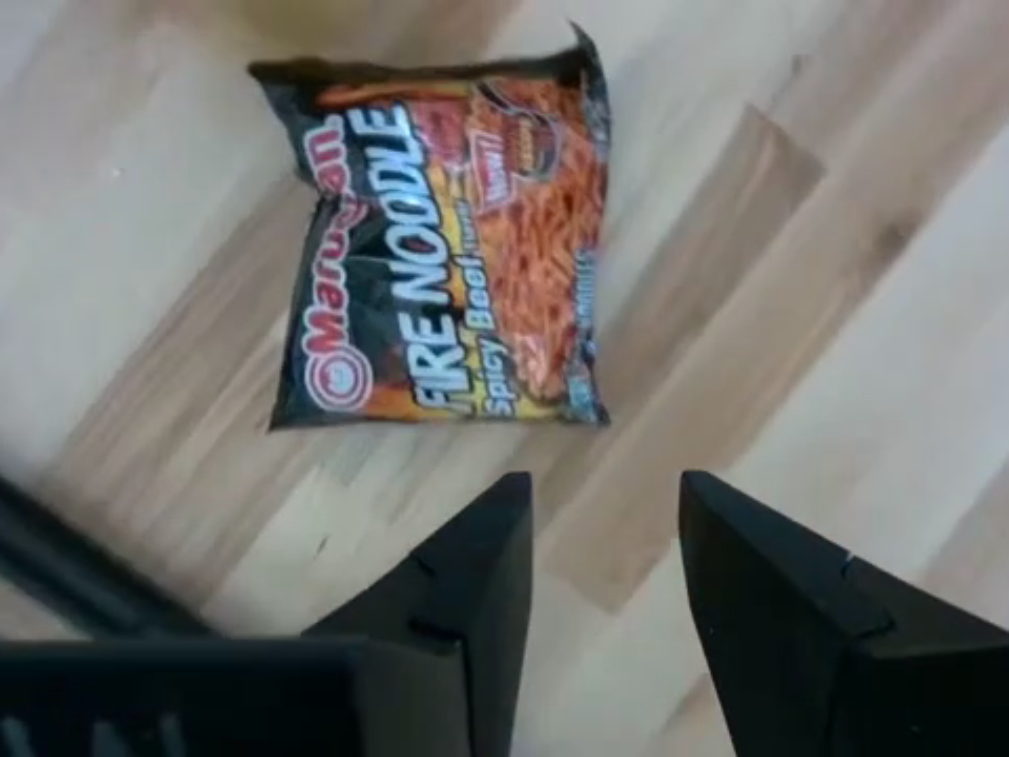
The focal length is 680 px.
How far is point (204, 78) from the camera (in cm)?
25.3
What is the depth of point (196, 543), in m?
0.265
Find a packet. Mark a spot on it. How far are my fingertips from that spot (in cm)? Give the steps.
Where the fingertips would meet: pixel (605, 505), depth: about 11.0 cm
Packet: pixel (455, 154), depth: about 21.0 cm
Ahead = object depth - fingertip depth = 21.0 - 11.0 = 10.0 cm
Right of the fingertips: about -3.7 cm
Down from the fingertips: about -9.0 cm
Total distance = sqrt(ahead^2 + right^2 + down^2) = sqrt(10.0^2 + (-3.7)^2 + (-9.0)^2) = 14.0 cm
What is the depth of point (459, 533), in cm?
8.2
